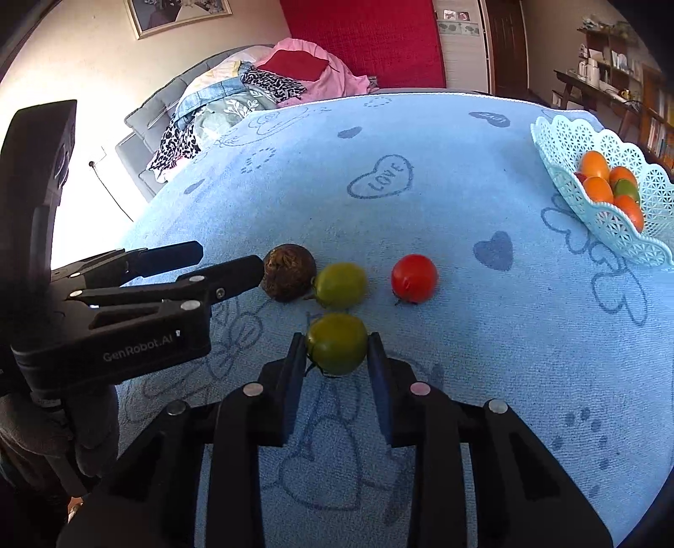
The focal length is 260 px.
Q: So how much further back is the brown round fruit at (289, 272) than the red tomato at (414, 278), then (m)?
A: 0.023 m.
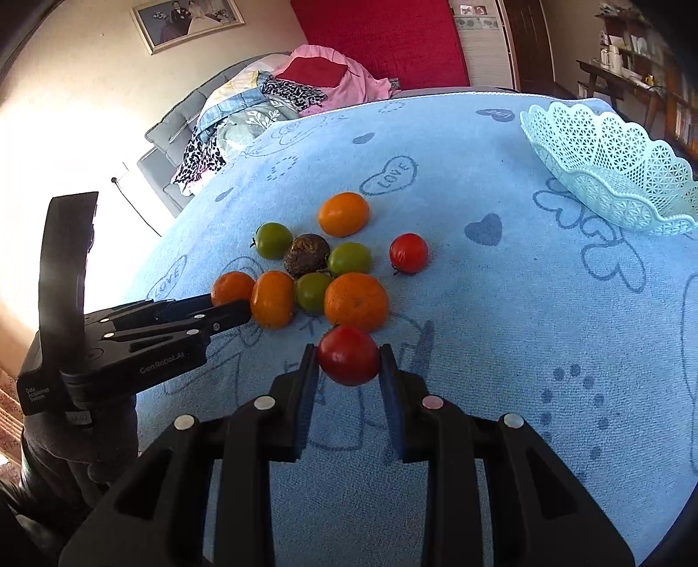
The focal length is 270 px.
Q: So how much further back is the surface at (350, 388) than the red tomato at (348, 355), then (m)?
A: 0.043 m.
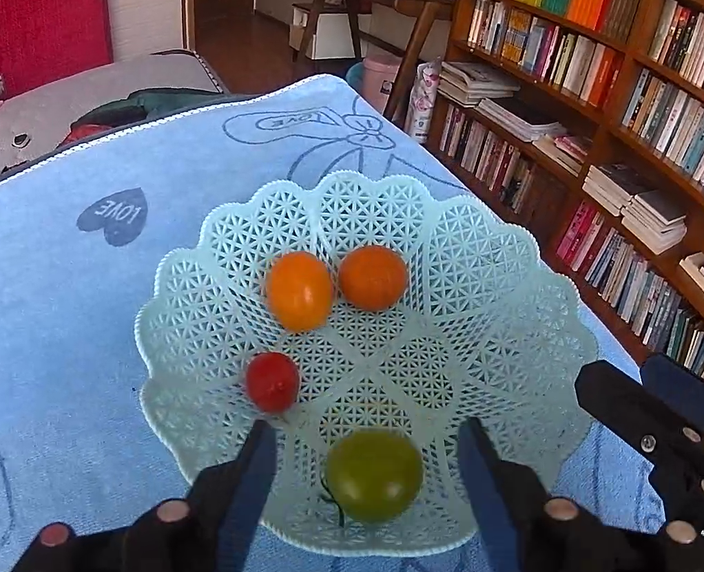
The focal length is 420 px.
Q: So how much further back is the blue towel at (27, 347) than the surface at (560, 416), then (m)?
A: 0.048 m.
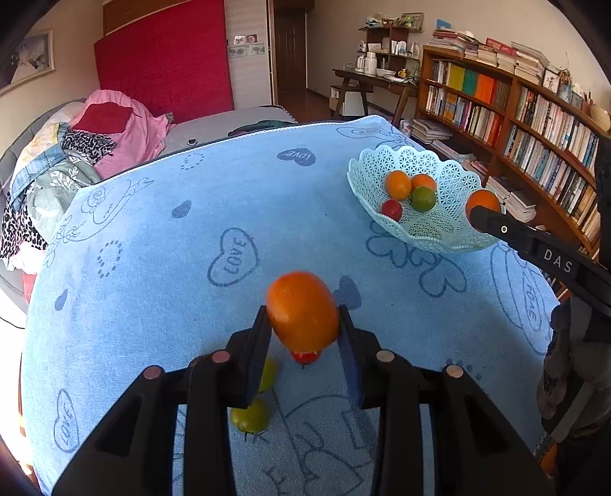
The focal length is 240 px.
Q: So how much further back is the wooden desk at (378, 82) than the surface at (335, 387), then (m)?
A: 1.293 m.
